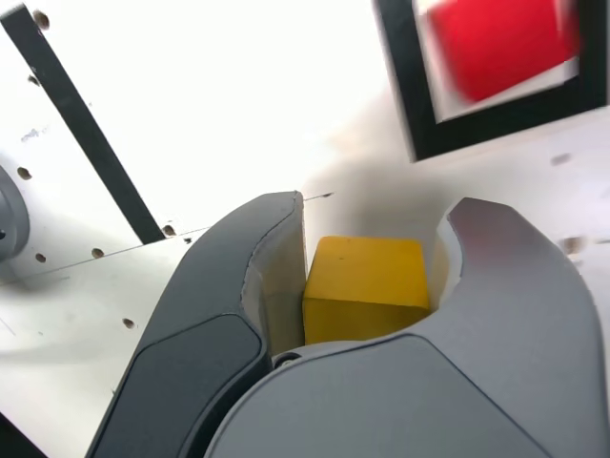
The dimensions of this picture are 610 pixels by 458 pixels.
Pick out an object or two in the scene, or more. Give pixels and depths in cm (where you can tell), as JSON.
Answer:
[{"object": "red cube", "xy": [500, 42], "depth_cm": 17.0}, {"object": "yellow cube", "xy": [366, 289]}]

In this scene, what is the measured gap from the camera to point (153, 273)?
0.892 ft

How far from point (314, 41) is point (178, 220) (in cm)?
13.9

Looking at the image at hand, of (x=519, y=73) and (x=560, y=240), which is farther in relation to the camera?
(x=560, y=240)

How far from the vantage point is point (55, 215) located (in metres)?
0.259

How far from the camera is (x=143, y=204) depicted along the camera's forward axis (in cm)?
24.4

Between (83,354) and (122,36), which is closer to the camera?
(122,36)

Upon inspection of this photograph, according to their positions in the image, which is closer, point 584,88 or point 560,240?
point 584,88

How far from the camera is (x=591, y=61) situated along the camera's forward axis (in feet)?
0.560

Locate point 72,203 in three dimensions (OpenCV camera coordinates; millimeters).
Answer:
(-157, -18, 252)

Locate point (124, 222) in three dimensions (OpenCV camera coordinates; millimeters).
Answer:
(-122, -5, 253)

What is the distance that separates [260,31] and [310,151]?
66 mm

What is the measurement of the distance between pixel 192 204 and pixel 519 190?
19.4 centimetres

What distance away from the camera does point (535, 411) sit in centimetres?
5.1

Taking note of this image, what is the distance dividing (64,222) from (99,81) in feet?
0.357

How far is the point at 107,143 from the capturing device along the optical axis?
227 millimetres

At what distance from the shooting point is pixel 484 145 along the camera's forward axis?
0.195 metres

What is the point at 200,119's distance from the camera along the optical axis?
0.211 meters
